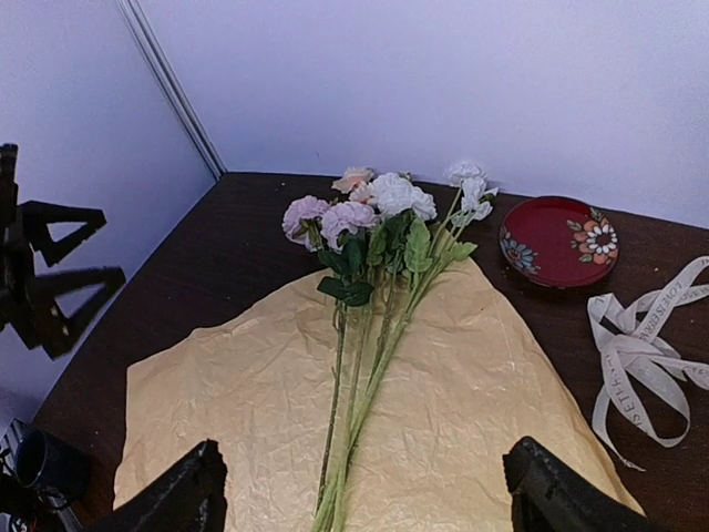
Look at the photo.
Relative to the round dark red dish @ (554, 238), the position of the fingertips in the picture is lower.
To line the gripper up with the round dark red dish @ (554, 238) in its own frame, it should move 24.4 cm right and 5.8 cm down.
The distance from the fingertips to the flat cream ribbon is 33.3 cm.
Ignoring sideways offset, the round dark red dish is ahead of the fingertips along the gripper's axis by 34.8 cm.
